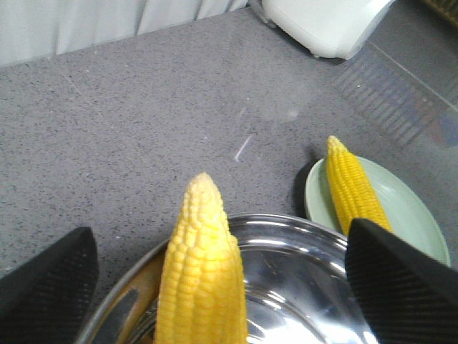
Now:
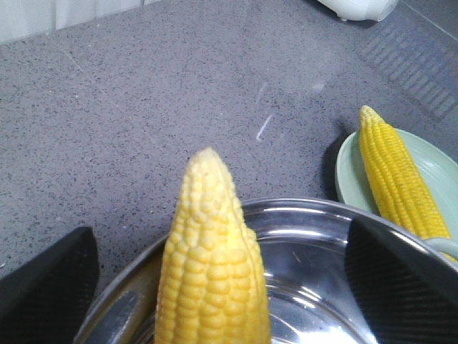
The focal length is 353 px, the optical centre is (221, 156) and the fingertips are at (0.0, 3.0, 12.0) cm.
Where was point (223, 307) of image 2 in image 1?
[212, 292]
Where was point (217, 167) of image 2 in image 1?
[210, 187]
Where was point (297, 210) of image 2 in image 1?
[270, 223]
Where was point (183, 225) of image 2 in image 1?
[184, 231]
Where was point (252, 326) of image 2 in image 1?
[234, 308]
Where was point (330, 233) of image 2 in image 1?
[296, 243]
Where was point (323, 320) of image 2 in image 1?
[287, 319]
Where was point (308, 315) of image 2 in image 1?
[274, 315]
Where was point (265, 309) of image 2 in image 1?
[243, 298]
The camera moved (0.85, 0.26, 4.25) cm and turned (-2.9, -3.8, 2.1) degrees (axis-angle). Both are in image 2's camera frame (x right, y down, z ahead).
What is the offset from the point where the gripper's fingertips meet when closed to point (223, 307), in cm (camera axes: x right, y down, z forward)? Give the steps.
Same point in image 1: (212, 292)
Lens distortion: small
With the camera's turn undone = (212, 292) rotated by (2.9, 3.8, -2.1) degrees = (240, 272)
Disparity in y = 272 − 307 = -35 px
Pixels from centre = 272 − 156 = 116 px
Depth = (focal length × move down − pixels from centre × move ahead) ÷ disparity = (353 × 0.26 − 116 × 4.25) ÷ (-35) = (91.78 − 493) ÷ (-35) = -401.22 ÷ (-35) = 11.5 cm
Right of the camera = (x − centre x) × depth ÷ focal length = (223 − 221) × 11.5 ÷ 353 = 0.1 cm
Down from the camera = (y − centre y) × depth ÷ focal length = (307 − 156) × 11.5 ÷ 353 = 4.9 cm
From the fingertips = (right, down, depth) − fingertips = (0.1, 4.9, 11.5) − (0.0, 3.0, 12.0) = (0.1, 1.9, -0.5) cm
Would closing now pinch that exact spot? maybe
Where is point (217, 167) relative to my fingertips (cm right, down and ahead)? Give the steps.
Same point in image 1: (210, 187)
Lens distortion: small
With the camera's turn undone = (210, 187) rotated by (2.9, 3.8, -2.1) degrees = (234, 169)
Disparity in x = 234 − 217 = 17 px
Pixels from centre = 234 − 221 = 13 px
Depth = (focal length × move right − pixels from centre × move ahead) ÷ disparity = (353 × 0.85 − 13 × 4.25) ÷ 17 = (300.05 − 55.25) ÷ 17 = 244.8 ÷ 17 = 14.4 cm
Right of the camera = (x − centre x) × depth ÷ focal length = (217 − 221) × 14.4 ÷ 353 = -0.2 cm
Down from the camera = (y − centre y) × depth ÷ focal length = (167 − 156) × 14.4 ÷ 353 = 0.4 cm
From the fingertips = (right, down, depth) − fingertips = (-0.2, 0.4, 14.4) − (0.0, 3.0, 12.0) = (-0.2, -2.6, 2.4) cm
Would closing now pinch that exact spot? no
